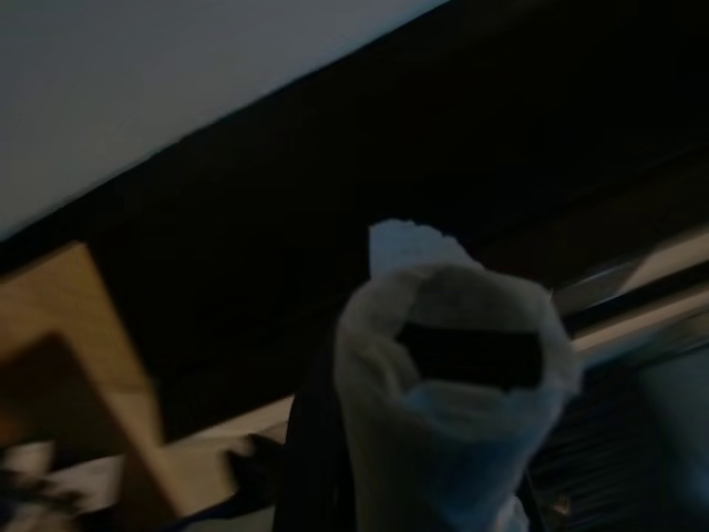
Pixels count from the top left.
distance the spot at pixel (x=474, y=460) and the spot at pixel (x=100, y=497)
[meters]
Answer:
0.86 m
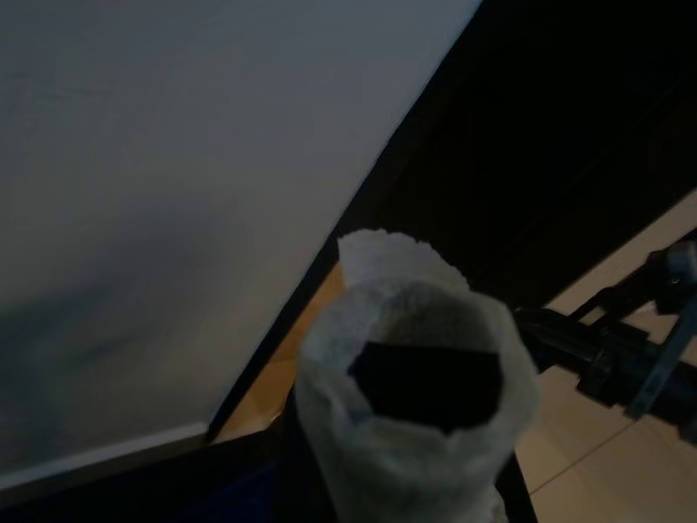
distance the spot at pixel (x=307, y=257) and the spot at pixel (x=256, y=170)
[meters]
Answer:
0.15 m
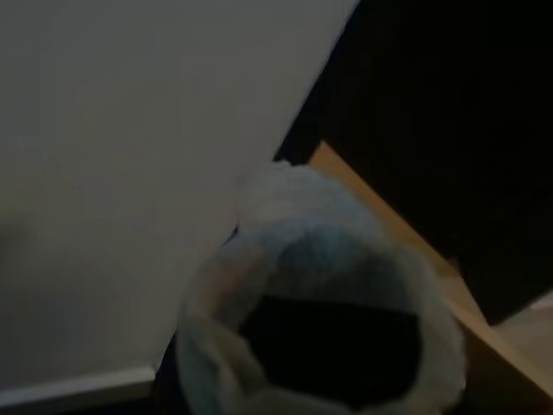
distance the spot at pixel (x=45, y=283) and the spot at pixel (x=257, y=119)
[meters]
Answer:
0.22 m
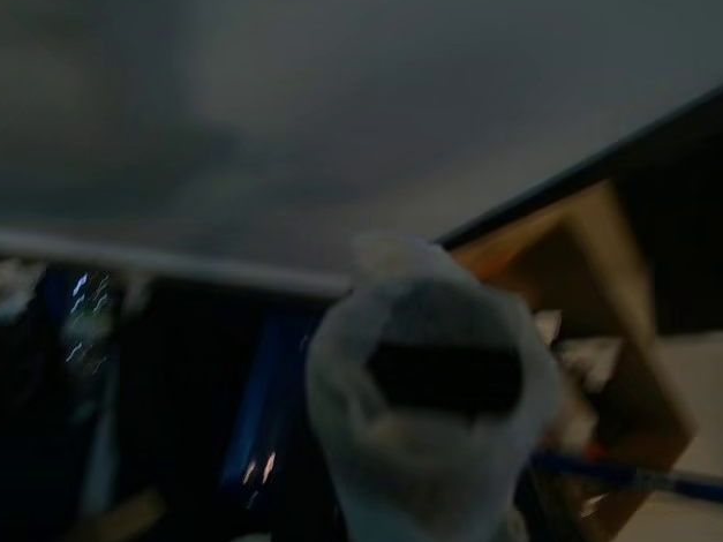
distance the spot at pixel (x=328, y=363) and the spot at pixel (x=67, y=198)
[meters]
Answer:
0.38 m
